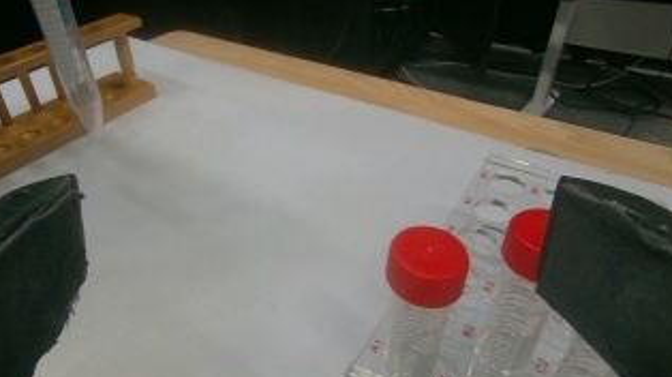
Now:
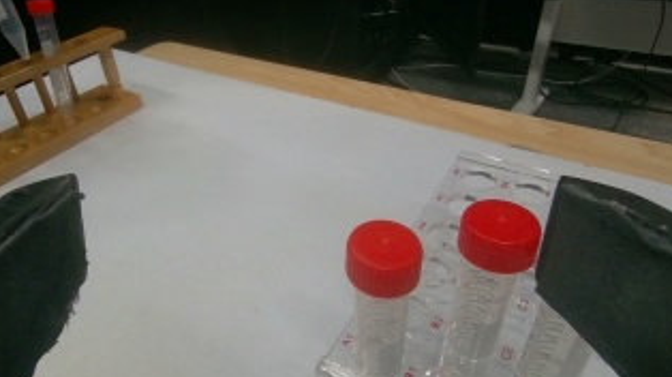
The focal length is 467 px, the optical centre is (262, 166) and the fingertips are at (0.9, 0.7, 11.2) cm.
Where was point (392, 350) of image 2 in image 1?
[427, 359]
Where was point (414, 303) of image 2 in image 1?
[442, 309]
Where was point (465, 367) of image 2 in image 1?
out of view
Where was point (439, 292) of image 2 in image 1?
[468, 299]
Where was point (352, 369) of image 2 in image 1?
[382, 376]
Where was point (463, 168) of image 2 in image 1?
[490, 171]
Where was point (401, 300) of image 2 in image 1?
[442, 310]
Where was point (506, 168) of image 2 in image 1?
[533, 172]
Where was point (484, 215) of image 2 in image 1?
[530, 224]
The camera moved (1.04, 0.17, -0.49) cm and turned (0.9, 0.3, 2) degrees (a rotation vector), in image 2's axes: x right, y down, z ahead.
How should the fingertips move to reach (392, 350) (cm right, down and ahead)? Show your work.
Match in image 1: (427, 359)
Lens distortion: small
With the camera's turn undone = (427, 359) rotated by (-0.9, -0.3, -2) degrees = (432, 361)
Disparity in x = 432 − 392 = 40 px
Pixels from centre = 432 − 262 = 170 px
Depth = (focal length × move right − pixels from centre × move ahead) ÷ disparity = (467 × 1.04 − 170 × (-0.49)) ÷ 40 = (485.68 − (-83.3)) ÷ 40 = 568.98 ÷ 40 = 14.2 cm
Right of the camera = (x − centre x) × depth ÷ focal length = (392 − 262) × 14.2 ÷ 467 = 4.0 cm
Down from the camera = (y − centre y) × depth ÷ focal length = (350 − 166) × 14.2 ÷ 467 = 5.6 cm
From the fingertips = (right, down, depth) − fingertips = (4.0, 5.6, 14.2) − (0.9, 0.7, 11.2) = (3.1, 4.9, 3.0) cm
If I closed now, would that point be between the fingertips? no
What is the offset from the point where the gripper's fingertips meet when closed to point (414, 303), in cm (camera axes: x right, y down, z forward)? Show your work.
Match in image 1: (442, 309)
Lens distortion: small
With the camera's turn undone = (442, 309) rotated by (-0.9, -0.3, -2) degrees = (445, 310)
Disparity in x = 445 − 414 = 31 px
Pixels from centre = 445 − 262 = 183 px
Depth = (focal length × move right − pixels from centre × move ahead) ÷ disparity = (467 × 1.04 − 183 × (-0.49)) ÷ 31 = (485.68 − (-89.67)) ÷ 31 = 575.35 ÷ 31 = 18.6 cm
Right of the camera = (x − centre x) × depth ÷ focal length = (414 − 262) × 18.6 ÷ 467 = 6.1 cm
Down from the camera = (y − centre y) × depth ÷ focal length = (303 − 166) × 18.6 ÷ 467 = 5.5 cm
From the fingertips = (right, down, depth) − fingertips = (6.1, 5.5, 18.6) − (0.9, 0.7, 11.2) = (5.2, 4.8, 7.4) cm
If I closed now, would that point be between the fingertips? no
